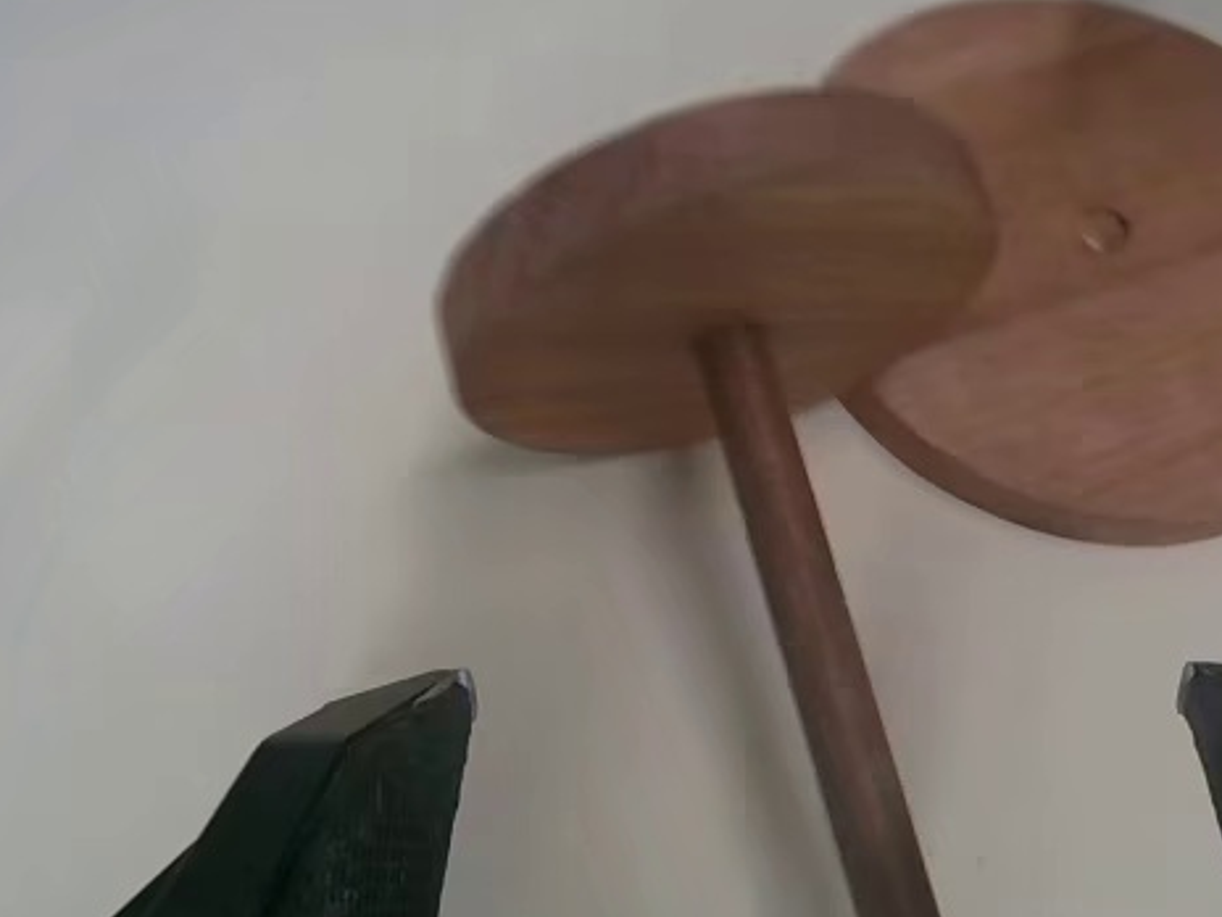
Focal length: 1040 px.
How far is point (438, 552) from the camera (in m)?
0.183
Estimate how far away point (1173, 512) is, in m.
0.195
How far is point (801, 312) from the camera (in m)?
0.153
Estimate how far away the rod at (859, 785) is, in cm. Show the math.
Actual span ≈ 1.1 cm
Opposite edges: (824, 796), (897, 774)
Apparent span = √((897 - 824)² + (796 - 774)²) = 76 px
Depth = focal length × actual span / apparent span = 1040 × 1.1 / 76 = 15.1 cm
